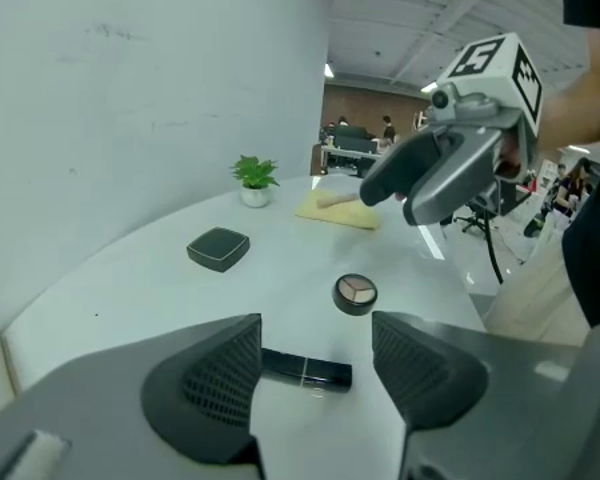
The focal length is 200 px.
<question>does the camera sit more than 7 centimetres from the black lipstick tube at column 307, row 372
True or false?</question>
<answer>true</answer>
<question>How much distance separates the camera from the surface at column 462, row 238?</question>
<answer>Maybe 237.5 centimetres.</answer>
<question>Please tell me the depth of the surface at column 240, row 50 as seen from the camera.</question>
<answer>I'd say 41.9 centimetres.</answer>
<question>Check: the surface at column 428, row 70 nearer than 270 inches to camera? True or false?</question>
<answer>true</answer>
